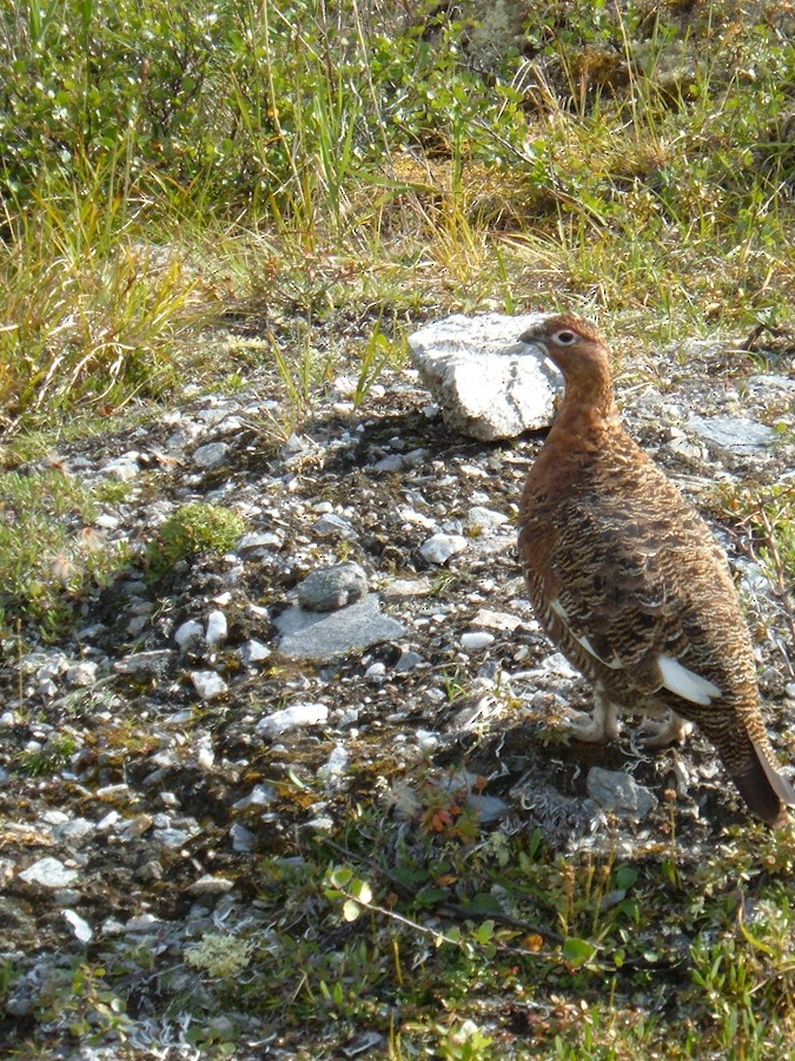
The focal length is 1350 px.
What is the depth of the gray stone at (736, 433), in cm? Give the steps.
Edges: (688, 429), (776, 435)
Physical size ≈ 34.1 cm
Size in the image = √((776 - 688)² + (435 - 429)²) = 88 px
Depth = focal length × physical size / size in the image = 1350 × 34.1 / 88 = 523.1 cm
